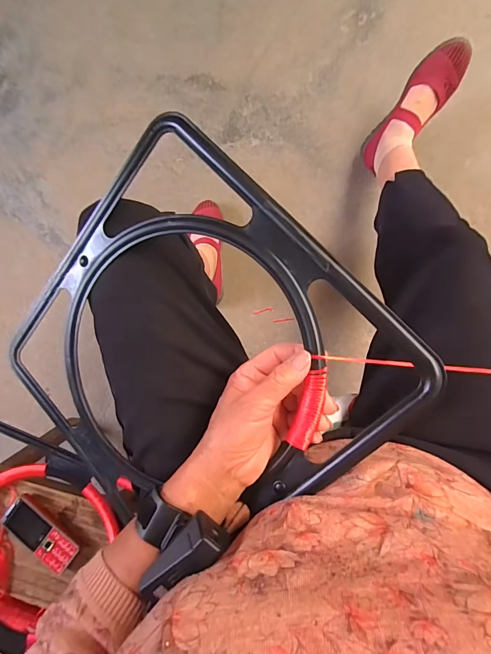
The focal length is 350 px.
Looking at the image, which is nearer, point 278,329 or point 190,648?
point 190,648

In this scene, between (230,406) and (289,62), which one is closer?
(230,406)

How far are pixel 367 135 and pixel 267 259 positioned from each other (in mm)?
739

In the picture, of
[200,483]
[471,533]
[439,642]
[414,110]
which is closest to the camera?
[439,642]

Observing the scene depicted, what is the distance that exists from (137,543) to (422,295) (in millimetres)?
427

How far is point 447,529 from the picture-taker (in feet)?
0.708

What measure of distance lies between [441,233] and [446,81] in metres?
0.450

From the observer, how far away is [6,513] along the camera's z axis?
53.5 cm

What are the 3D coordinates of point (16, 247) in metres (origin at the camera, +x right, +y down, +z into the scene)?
(-0.601, -0.205, 0.926)

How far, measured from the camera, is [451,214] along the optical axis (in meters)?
0.585

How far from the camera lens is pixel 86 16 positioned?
995mm

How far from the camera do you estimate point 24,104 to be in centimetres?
99.8

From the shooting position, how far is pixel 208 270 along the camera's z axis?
0.756 meters

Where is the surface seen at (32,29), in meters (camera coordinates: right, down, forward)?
(-0.577, -0.799, 1.000)

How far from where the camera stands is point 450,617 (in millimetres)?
164

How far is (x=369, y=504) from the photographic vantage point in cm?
24.5

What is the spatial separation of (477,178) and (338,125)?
340mm

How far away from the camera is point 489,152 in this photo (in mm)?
851

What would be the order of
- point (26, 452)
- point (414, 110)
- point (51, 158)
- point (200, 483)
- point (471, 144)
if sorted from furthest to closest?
point (51, 158), point (471, 144), point (414, 110), point (26, 452), point (200, 483)

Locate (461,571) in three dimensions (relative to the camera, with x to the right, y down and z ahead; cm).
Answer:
(11.7, 13.4, 18.8)

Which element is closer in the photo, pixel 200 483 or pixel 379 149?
pixel 200 483

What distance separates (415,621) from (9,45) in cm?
142.4

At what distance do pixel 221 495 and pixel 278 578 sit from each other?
97 millimetres
